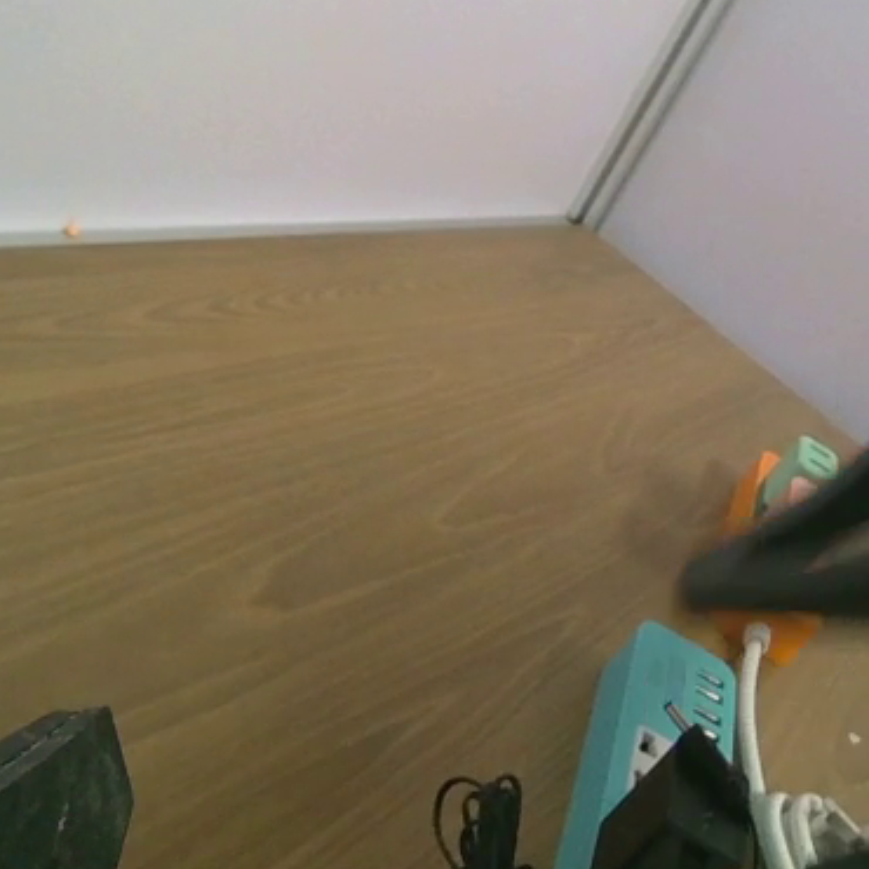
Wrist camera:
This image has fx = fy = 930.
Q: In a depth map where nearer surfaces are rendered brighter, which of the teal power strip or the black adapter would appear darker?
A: the teal power strip
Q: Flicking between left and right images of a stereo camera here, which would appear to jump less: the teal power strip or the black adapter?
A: the teal power strip
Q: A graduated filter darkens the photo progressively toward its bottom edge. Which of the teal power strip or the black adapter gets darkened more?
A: the black adapter
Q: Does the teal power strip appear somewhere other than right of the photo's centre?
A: no
